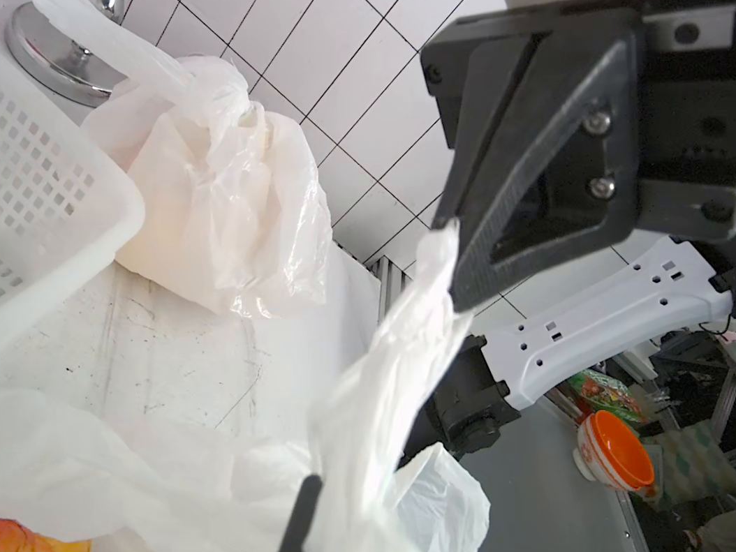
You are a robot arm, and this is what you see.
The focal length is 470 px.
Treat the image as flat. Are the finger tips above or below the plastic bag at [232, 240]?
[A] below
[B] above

A

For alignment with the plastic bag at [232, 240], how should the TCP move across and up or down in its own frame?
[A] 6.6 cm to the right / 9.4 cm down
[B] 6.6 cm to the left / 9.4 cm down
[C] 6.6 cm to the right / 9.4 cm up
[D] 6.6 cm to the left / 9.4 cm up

B

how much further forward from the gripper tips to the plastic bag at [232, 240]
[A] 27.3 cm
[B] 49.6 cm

A

